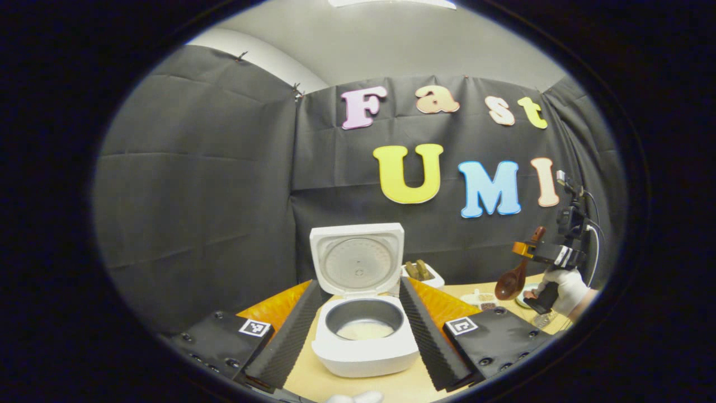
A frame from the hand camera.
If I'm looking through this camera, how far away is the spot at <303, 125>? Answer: 110 centimetres or so.
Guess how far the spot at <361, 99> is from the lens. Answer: Depth: 98 centimetres.
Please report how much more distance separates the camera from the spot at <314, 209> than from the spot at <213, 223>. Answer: Just about 48 centimetres.
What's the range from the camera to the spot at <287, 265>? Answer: It's roughly 96 centimetres from the lens.
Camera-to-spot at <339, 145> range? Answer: Estimated at 101 centimetres.
